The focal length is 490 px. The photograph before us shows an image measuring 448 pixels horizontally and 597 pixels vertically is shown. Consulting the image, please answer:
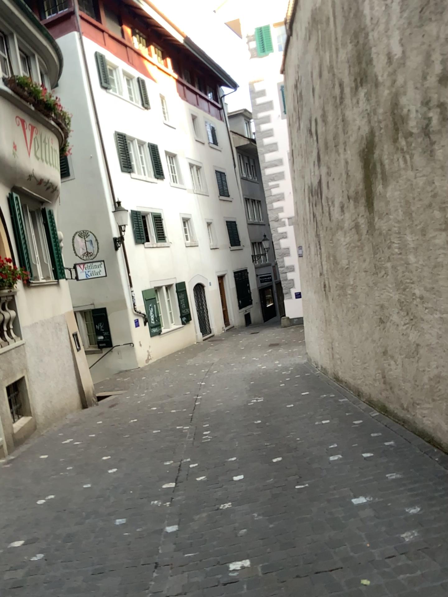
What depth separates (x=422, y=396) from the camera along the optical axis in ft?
13.9

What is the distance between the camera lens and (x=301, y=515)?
127 inches

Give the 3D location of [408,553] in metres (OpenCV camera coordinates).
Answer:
(0.96, 1.35, 2.55)

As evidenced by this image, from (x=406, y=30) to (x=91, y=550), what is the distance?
4.27 metres

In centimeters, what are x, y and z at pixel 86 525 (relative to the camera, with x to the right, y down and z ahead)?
(-103, 175, 373)

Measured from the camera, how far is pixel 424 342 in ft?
13.4

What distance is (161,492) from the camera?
13.9 feet

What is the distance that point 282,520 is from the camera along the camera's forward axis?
3217 millimetres

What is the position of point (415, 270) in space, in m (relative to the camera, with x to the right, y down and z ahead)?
(1.59, -0.18, 4.10)

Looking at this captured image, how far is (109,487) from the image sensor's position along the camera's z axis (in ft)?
15.0

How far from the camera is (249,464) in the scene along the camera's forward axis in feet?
15.0

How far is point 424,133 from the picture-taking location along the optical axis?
3.48 meters

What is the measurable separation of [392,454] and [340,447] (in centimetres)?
54

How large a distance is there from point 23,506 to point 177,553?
2008 millimetres

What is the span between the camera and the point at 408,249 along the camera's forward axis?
13.6ft
